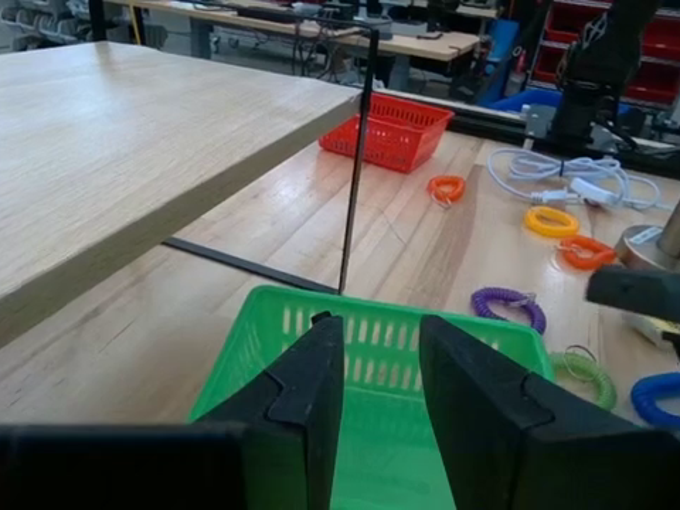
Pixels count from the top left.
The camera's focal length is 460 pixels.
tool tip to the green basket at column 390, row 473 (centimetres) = 15.1
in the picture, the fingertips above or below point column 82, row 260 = below
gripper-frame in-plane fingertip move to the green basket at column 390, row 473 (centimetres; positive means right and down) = 1.4, 12.5
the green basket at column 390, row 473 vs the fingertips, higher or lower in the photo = lower
